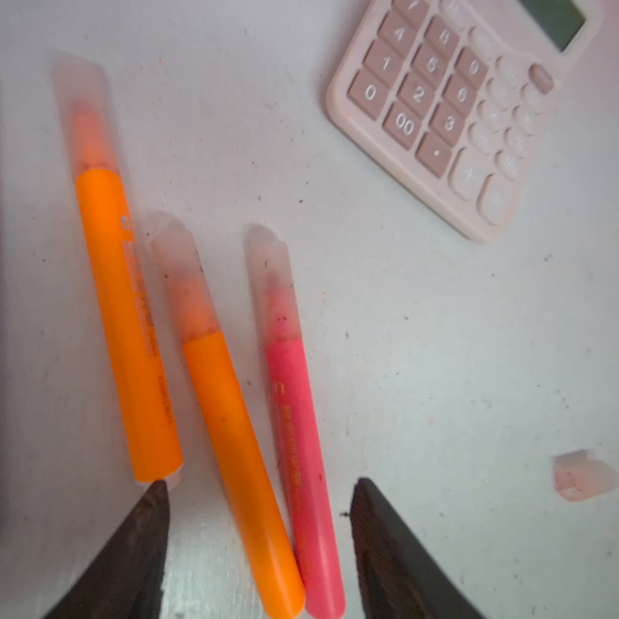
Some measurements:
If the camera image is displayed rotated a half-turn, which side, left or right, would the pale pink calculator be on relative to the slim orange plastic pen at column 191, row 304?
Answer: Left.
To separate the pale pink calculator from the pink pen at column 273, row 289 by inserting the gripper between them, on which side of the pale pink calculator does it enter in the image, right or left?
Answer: Left.
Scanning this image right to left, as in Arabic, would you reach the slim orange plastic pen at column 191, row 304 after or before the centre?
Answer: After.
